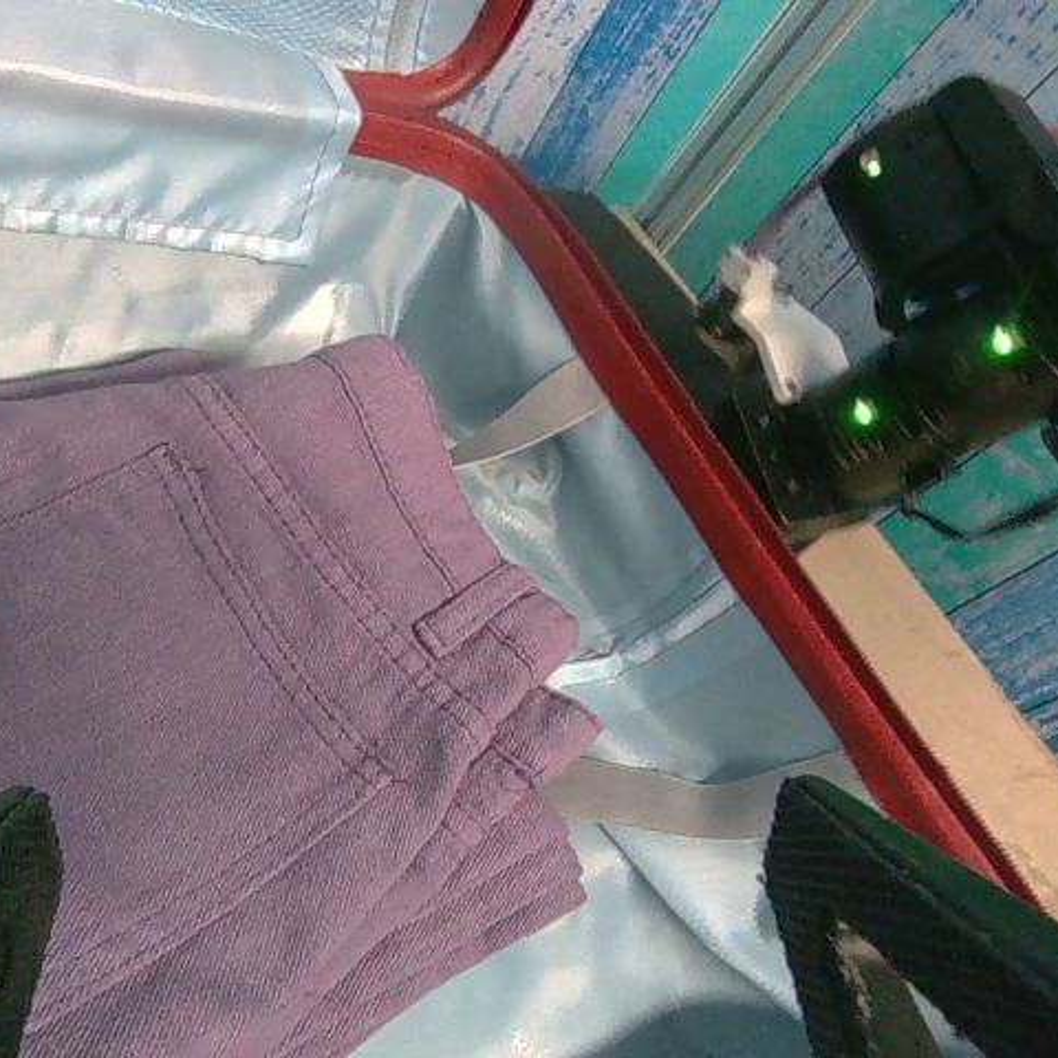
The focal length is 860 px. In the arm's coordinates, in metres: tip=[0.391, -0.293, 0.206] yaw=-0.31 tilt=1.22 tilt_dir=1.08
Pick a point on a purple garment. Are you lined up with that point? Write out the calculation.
Purple garment: at (210, 607)
Going straight down, the gripper lands at: (138, 1038)
Error right in the picture ≈ -0.002 m
Error up in the picture ≈ 0.112 m
Picture right, in the arm's axes = (cos(yaw), sin(yaw)) = (cos(-0.31), sin(-0.31)) = (0.952, -0.305)
Picture up, in the arm's axes = (-sin(yaw), cos(yaw)) = (0.305, 0.952)
Move = error right × picture right + error up × picture up = -0.002 × (0.952, -0.305) + 0.112 × (0.305, 0.952) = (0.032, 0.107) m
New position = tip + move = (0.391, -0.293) + (0.032, 0.107) = (0.423, -0.186) m
Distance to move = √(0.032² + 0.107²) = 0.112 m
Lined up (within 0.02 m)? 0.112 ≥ 0.02, so no
